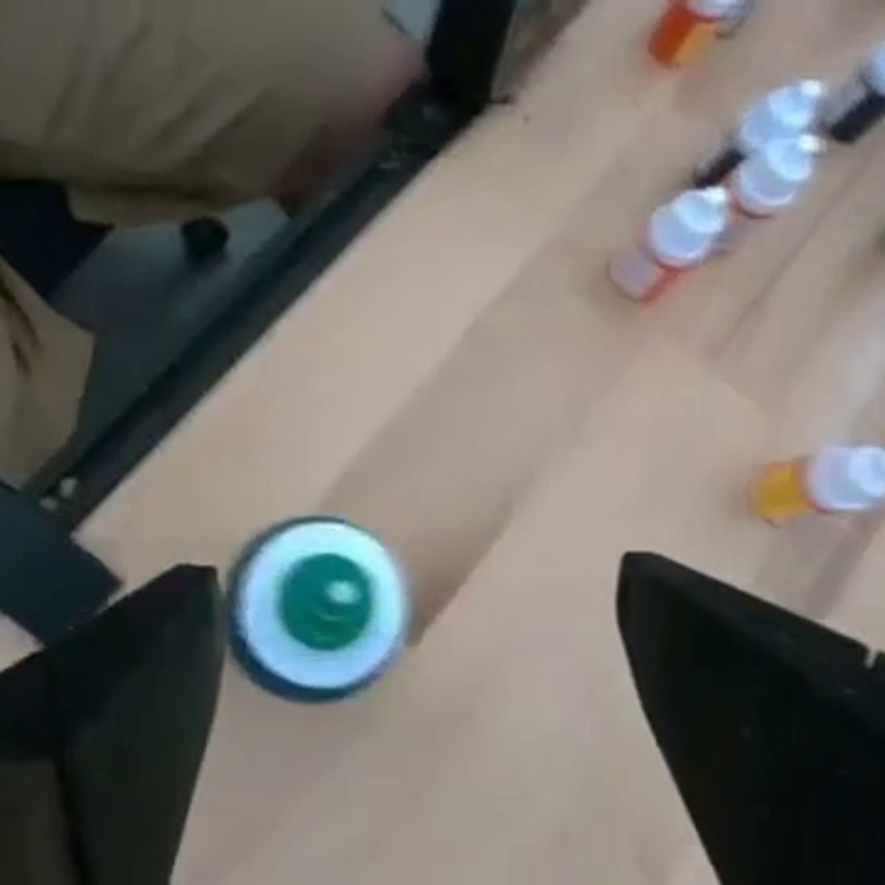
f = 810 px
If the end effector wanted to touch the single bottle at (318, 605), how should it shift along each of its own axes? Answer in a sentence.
Getting the fingertips onto the single bottle at (318, 605) requires moving 1.6 centimeters to the left, 1.4 centimeters down and 1.5 centimeters forward.

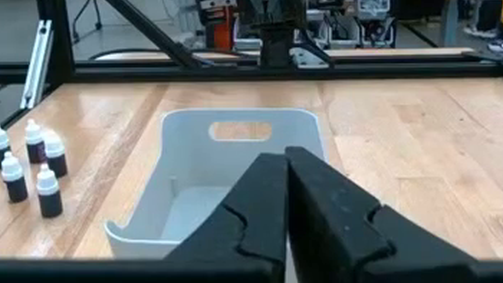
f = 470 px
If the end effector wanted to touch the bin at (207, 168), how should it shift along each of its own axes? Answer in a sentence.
Getting the fingertips onto the bin at (207, 168) requires moving 4.2 centimeters to the left, 17.7 centimeters down and 29.3 centimeters forward.

